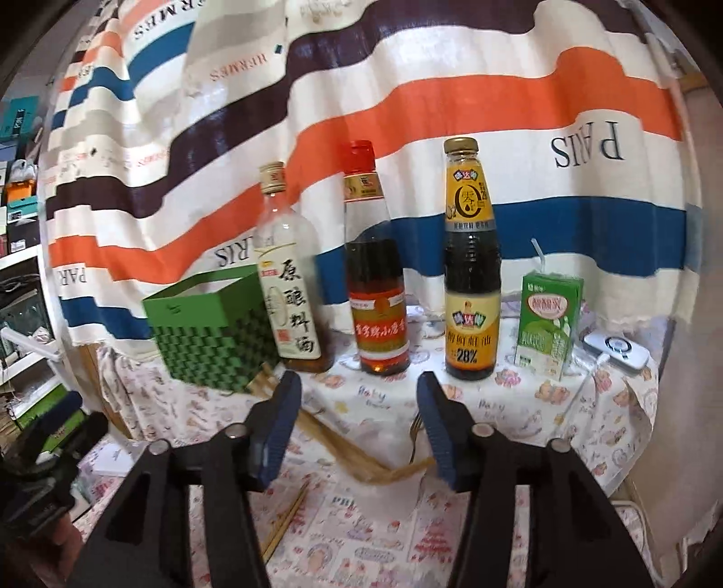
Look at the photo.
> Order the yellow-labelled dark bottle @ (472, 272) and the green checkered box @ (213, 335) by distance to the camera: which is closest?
The yellow-labelled dark bottle
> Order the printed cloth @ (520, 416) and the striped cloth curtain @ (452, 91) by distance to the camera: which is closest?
The striped cloth curtain
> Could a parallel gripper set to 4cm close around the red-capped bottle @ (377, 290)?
No
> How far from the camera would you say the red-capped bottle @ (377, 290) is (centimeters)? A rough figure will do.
28cm
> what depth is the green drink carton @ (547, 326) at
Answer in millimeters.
240mm
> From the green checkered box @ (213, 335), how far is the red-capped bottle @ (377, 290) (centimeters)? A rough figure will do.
19cm
